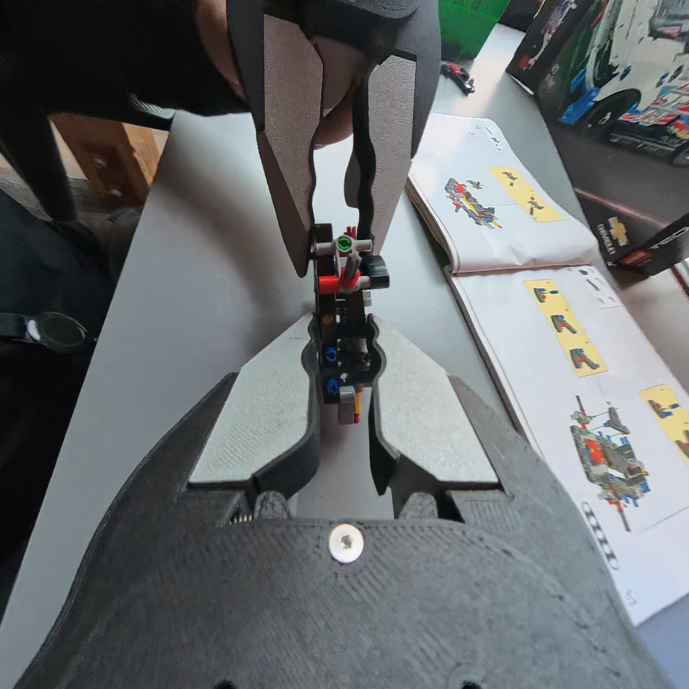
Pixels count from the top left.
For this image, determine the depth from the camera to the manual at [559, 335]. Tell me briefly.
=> Depth: 26.2 centimeters.
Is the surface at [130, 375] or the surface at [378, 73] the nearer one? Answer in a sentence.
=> The closer one is the surface at [378, 73].
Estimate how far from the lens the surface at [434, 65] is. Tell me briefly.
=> Close to 13.9 centimeters.
